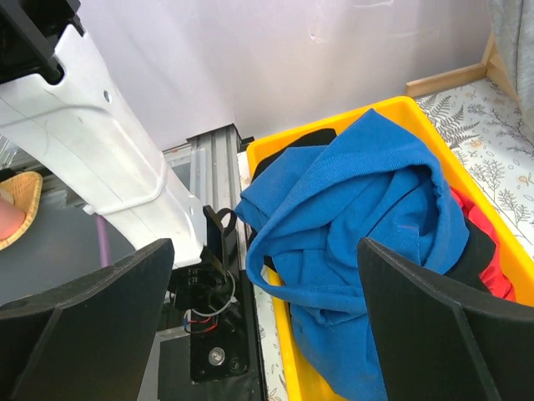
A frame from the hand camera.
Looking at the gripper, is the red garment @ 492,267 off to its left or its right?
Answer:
right
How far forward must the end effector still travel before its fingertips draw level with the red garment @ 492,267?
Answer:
approximately 6.7 cm
